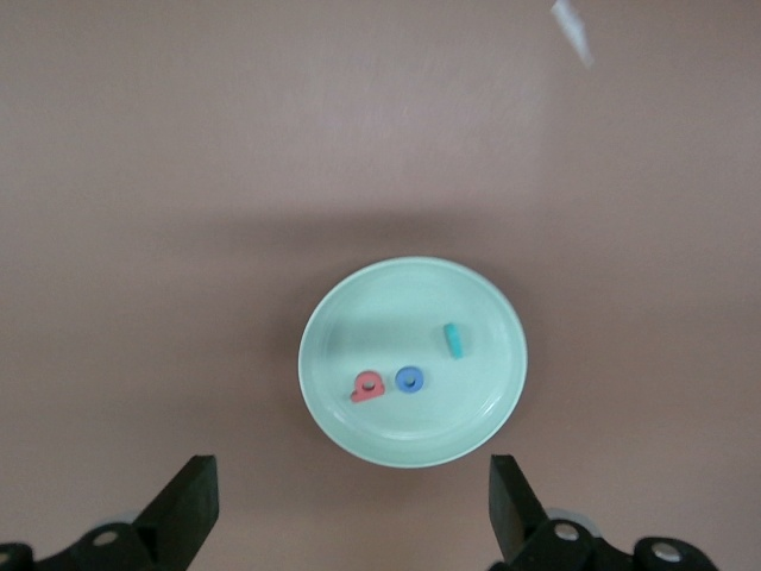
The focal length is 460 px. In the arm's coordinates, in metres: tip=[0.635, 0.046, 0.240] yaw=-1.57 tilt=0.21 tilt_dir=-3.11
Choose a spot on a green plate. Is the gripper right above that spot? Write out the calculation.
Green plate: pixel (382, 320)
Where the gripper would land: (369, 281)
Offset right in the image: about 0.011 m
Offset up in the image: about -0.039 m
Image right, in the arm's axes = (cos(yaw), sin(yaw)) = (cos(-1.57), sin(-1.57)) = (0.001, -1.000)
Image up, in the arm's axes = (-sin(yaw), cos(yaw)) = (1.000, 0.001)
Move = offset right * image right + offset up * image up = 0.011 * (0.001, -1.000) + (-0.039) * (1.000, 0.001) = (-0.039, -0.011) m
New position = tip + move = (0.635, 0.046) + (-0.039, -0.011) = (0.596, 0.035) m
Length of the move = sqrt((-0.039)^2 + (-0.011)^2) = 0.041 m
Lined up (within 0.02 m)? 0.041 >= 0.02, so no
